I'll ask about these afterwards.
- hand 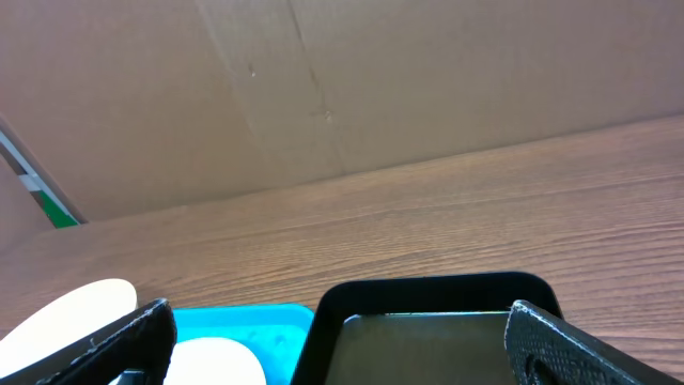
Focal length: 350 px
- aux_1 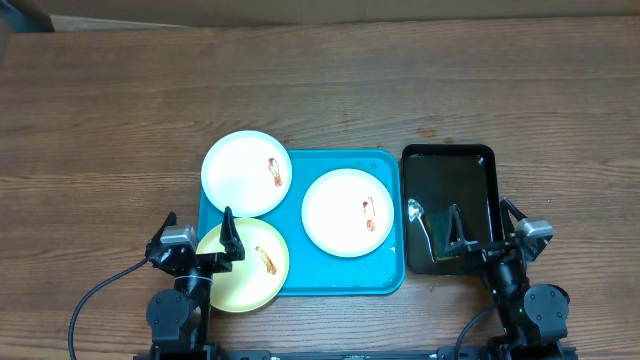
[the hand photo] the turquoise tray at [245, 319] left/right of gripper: left
